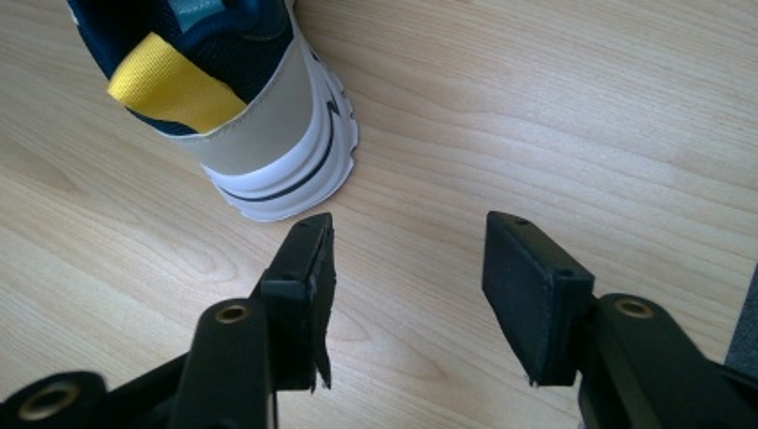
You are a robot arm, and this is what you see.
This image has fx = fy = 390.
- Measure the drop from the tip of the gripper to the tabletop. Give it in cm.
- about 7.8 centimeters
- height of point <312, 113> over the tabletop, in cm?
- about 3.8 centimeters
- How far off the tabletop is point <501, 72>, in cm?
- about 0.0 centimeters
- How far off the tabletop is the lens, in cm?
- about 19.0 centimeters
